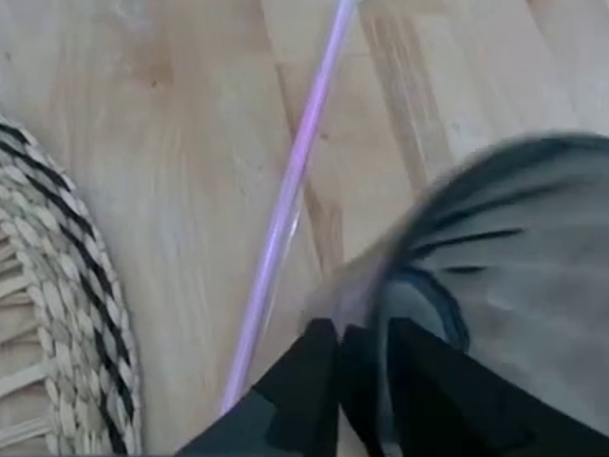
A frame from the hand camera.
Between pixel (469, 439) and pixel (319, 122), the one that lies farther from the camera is pixel (319, 122).
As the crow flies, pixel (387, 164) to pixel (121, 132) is 116 mm.
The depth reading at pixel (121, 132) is 230 mm.
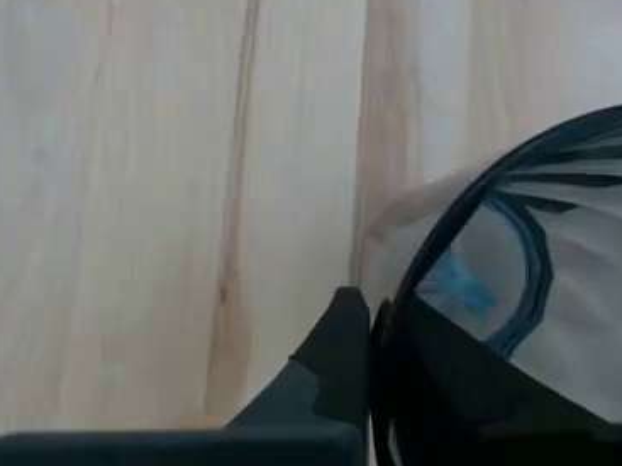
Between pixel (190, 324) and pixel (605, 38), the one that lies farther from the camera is pixel (605, 38).
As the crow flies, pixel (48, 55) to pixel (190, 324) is 103 mm.
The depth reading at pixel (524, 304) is 153 mm.
